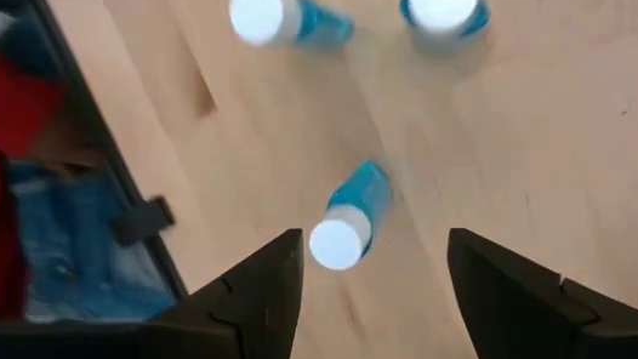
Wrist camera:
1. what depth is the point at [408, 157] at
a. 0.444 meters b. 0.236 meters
b
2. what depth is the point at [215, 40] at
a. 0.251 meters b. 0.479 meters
a
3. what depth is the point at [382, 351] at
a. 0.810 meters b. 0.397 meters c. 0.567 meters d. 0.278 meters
d
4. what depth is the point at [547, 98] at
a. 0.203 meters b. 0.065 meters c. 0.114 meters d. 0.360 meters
a
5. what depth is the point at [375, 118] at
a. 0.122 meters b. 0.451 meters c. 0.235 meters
c
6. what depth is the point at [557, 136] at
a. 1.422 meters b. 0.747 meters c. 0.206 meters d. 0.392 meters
c
